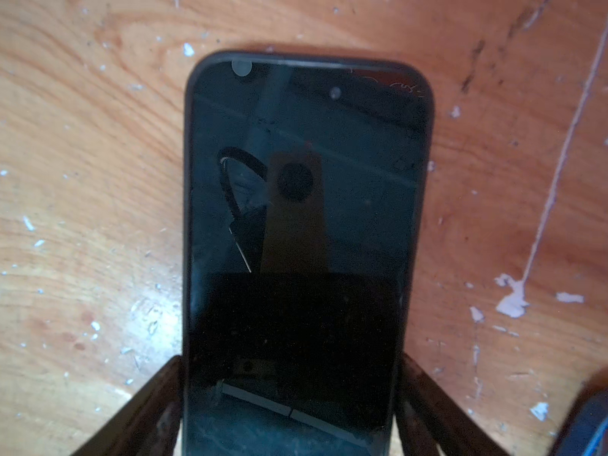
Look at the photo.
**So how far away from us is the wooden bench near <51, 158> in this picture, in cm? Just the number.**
8.5

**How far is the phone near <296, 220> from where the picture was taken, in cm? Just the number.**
8.6

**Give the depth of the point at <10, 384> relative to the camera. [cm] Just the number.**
9.6

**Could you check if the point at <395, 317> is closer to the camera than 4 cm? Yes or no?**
No

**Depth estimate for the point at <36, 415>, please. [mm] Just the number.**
98

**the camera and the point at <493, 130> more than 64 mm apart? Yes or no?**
Yes

